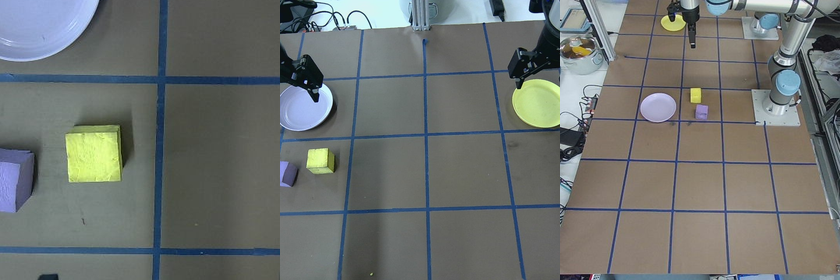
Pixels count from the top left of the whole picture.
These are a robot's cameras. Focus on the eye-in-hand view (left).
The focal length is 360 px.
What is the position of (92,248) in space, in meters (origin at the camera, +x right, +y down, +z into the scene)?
(-0.067, 0.154, 0.507)

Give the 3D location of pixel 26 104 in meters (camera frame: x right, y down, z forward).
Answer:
(-0.146, -0.045, 0.468)

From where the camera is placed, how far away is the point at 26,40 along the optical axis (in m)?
0.445

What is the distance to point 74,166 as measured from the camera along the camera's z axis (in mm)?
423

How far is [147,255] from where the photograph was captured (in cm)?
50.9

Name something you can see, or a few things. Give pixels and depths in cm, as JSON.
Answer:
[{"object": "yellow block", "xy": [93, 156], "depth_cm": 42.1}]

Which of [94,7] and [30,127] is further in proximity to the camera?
[30,127]

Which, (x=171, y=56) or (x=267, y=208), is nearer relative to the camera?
(x=171, y=56)

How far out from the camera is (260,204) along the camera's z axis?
1.621ft

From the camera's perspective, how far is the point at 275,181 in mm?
487

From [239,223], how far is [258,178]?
0.068m

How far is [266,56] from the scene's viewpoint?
455mm

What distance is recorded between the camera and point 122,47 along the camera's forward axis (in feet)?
1.486

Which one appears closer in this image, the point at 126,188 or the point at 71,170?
the point at 71,170

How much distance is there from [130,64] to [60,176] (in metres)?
0.176

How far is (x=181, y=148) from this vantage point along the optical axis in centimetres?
47.9

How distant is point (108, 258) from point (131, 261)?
3.3 centimetres

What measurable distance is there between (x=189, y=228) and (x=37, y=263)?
223mm
